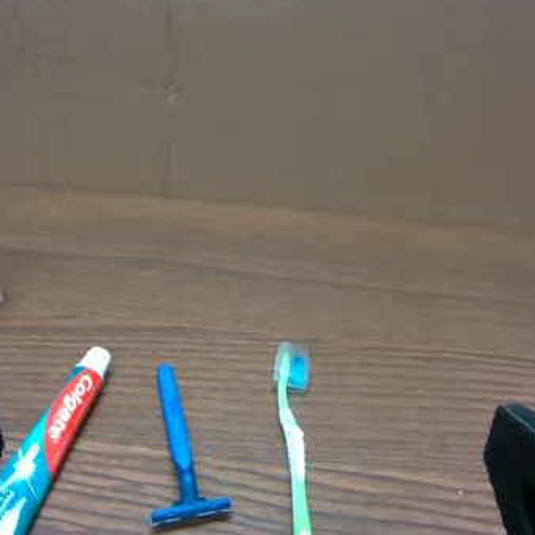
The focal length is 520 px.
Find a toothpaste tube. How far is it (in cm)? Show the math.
Position in the image: (30, 470)
Edges: (29, 434), (67, 454)
Apparent size = √((67 − 29)² + (454 − 434)²) = 43 px
True size ≈ 2.3 cm
Depth = focal length × true size ÷ apparent size = 520 × 2.3 ÷ 43 = 27.8 cm
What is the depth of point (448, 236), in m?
0.59
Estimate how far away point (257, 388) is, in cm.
35.5
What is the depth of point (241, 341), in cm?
39.9
